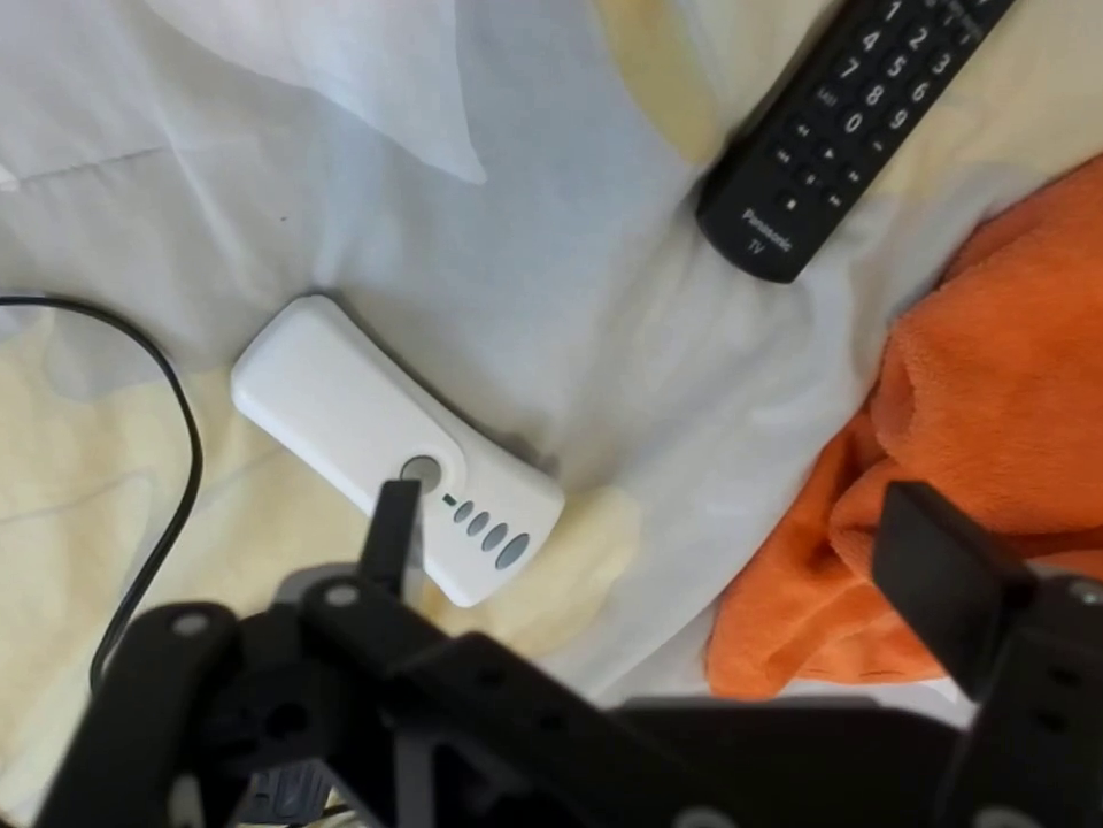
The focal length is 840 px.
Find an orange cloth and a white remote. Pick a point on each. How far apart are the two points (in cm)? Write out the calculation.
Orange cloth: pixel (1063, 381), depth: about 30.5 cm
White remote: pixel (346, 396), depth: about 28.2 cm
Gap in the image plane: about 25.5 cm
Depth gap = 30.5 - 28.2 = 2.3 cm
Straight-line distance = sqrt(gap in the image plane^2 + depth gap^2) = sqrt(25.5^2 + 2.3^2) = 25.6 cm
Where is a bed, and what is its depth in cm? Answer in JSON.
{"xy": [581, 288], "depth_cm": 30.1}
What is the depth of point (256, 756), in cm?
11.3
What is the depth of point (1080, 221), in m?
0.30
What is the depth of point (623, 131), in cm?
27.7
